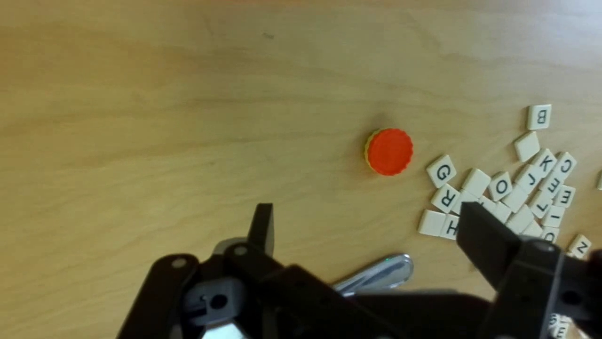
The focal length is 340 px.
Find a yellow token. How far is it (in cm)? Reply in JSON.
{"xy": [368, 151], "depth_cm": 22.8}
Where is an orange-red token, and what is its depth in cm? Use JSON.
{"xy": [391, 152], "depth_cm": 22.9}
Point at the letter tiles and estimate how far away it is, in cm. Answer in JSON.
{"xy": [500, 186], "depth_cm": 27.5}
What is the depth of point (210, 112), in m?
0.20
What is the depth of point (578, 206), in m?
0.31
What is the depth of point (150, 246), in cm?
20.6
